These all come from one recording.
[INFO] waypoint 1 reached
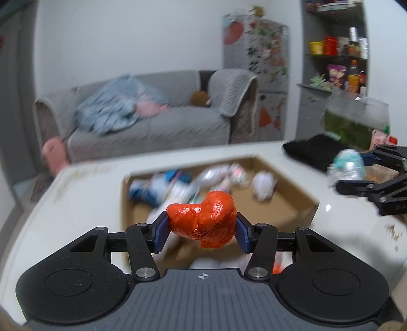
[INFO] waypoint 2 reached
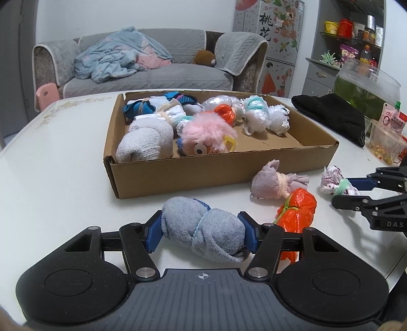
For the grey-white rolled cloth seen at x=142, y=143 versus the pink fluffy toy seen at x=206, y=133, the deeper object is the pink fluffy toy.
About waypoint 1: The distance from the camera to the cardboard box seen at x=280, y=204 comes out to 37.7 cm.
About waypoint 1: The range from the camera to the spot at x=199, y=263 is 22.9 cm.
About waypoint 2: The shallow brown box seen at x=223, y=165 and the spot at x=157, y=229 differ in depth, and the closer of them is the spot at x=157, y=229.
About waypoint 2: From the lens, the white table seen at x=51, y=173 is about 20.2 cm away.
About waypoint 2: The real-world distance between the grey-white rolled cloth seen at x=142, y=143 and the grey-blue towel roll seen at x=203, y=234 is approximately 10.3 cm.
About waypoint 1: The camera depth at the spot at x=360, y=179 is 17.8 cm.
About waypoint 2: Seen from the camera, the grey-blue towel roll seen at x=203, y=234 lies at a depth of 12.0 cm.
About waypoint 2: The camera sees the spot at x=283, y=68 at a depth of 147.0 cm.
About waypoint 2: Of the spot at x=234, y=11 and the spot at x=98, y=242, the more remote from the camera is the spot at x=234, y=11.
